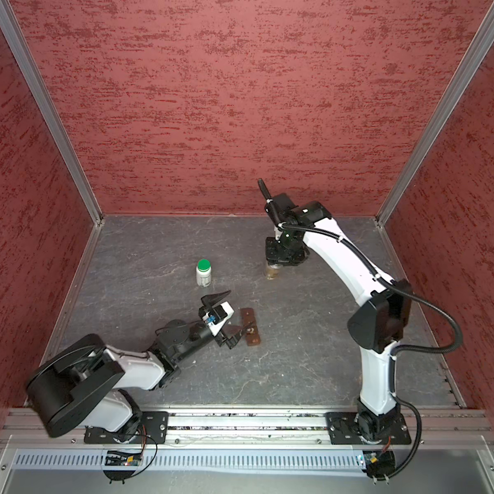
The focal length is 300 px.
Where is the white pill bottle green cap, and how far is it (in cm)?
(203, 268), 95.7 cm
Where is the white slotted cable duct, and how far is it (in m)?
(65, 460), 0.723 m
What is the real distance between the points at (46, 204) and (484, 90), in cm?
128.1
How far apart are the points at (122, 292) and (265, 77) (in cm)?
80.9
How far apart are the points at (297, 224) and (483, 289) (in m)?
0.573
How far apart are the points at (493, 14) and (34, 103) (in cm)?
122.4
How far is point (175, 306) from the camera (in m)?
0.989
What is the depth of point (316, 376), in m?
0.846
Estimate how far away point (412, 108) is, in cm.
91.8
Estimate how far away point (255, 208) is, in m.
1.240
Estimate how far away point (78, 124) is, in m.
0.967
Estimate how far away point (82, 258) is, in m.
1.167
